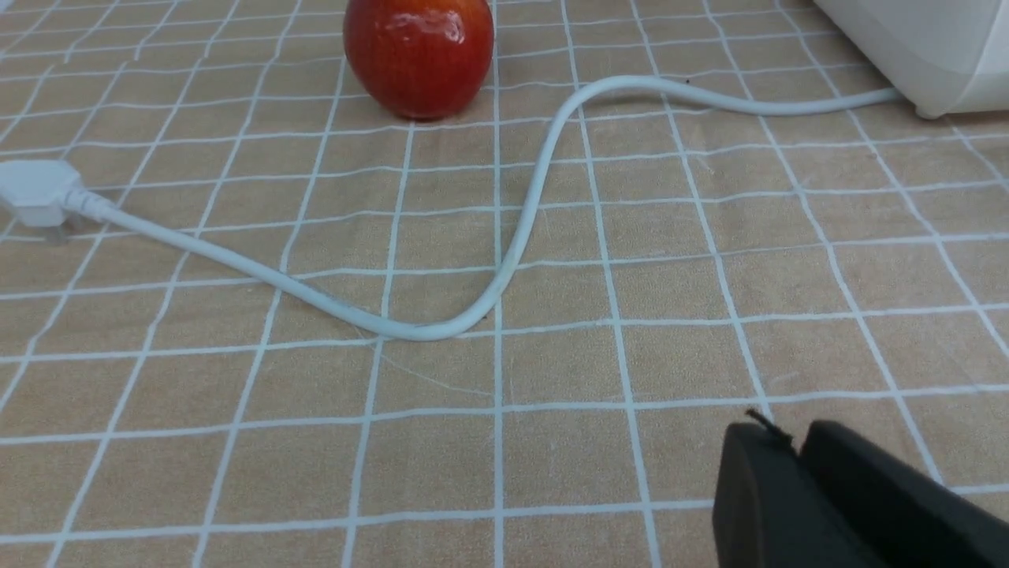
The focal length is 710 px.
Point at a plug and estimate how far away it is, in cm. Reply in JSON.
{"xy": [35, 193], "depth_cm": 30.3}
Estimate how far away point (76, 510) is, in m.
0.22
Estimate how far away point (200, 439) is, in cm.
24.2
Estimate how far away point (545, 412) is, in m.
0.25
